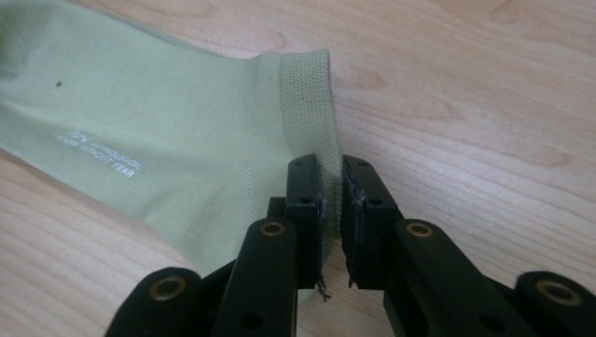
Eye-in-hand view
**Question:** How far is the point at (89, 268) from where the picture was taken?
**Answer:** 131 mm

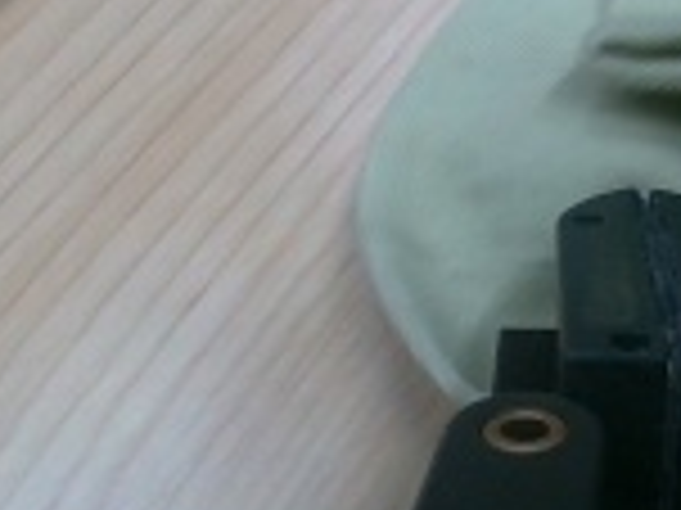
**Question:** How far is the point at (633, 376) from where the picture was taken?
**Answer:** 71 mm

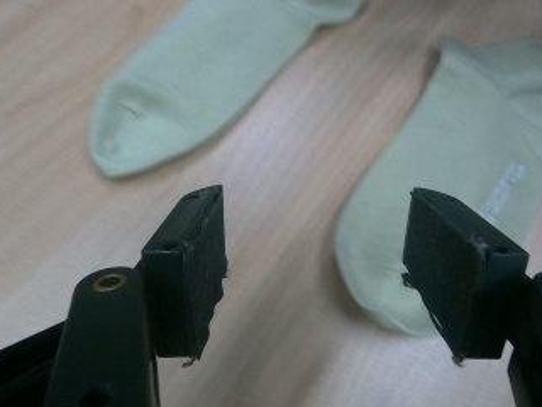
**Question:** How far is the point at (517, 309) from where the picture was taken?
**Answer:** 71 mm

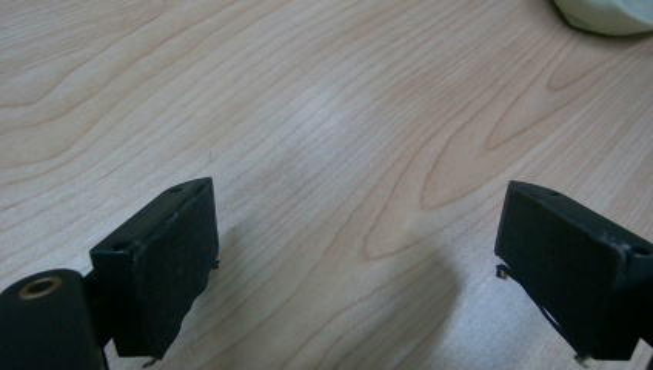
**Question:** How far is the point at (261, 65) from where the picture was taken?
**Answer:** 135 mm

